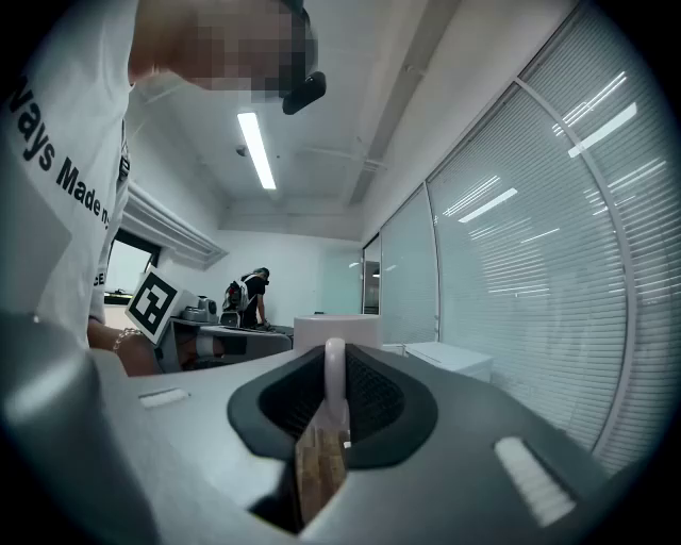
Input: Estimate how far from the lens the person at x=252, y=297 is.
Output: 6.9 feet.
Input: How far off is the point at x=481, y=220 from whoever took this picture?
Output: 2.6 feet.
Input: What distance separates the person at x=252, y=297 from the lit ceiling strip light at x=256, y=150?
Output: 6.3 feet.
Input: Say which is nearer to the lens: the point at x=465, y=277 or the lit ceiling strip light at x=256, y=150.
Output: The point at x=465, y=277.
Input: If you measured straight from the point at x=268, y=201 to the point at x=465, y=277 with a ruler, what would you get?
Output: 13.0 feet.
